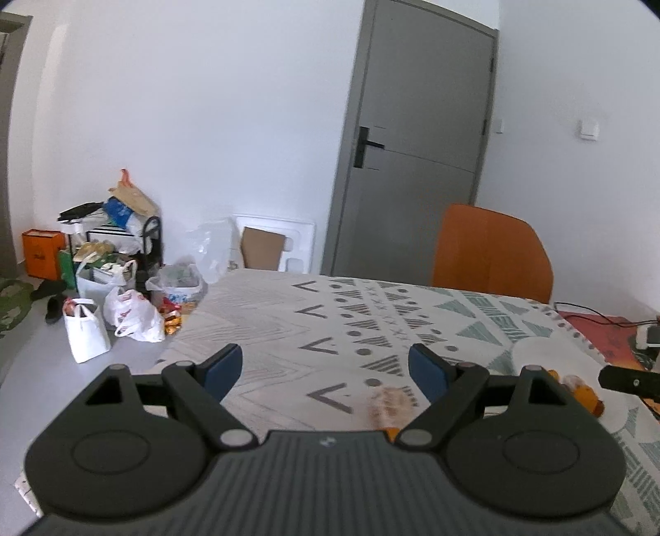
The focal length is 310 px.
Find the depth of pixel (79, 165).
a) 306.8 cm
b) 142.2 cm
b) 142.2 cm
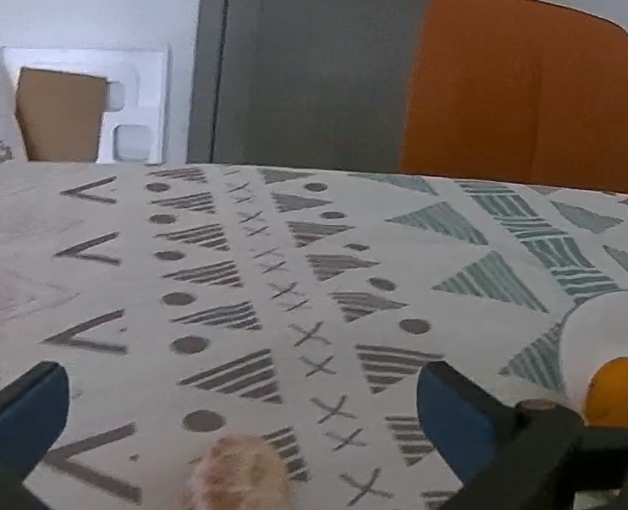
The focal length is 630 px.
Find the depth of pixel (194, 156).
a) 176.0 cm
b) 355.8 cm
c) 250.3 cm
a) 176.0 cm
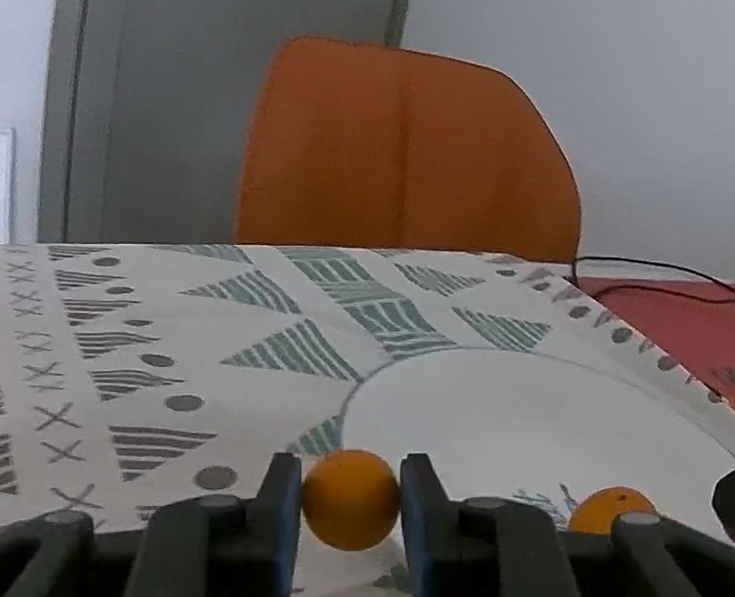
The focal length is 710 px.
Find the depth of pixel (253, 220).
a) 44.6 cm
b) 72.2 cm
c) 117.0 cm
b) 72.2 cm
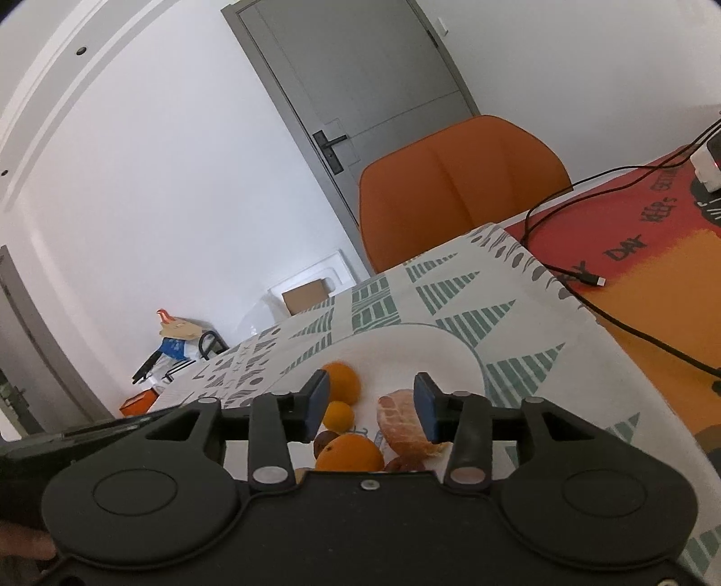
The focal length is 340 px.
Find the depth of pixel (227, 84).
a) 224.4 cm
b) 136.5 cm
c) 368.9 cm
b) 136.5 cm
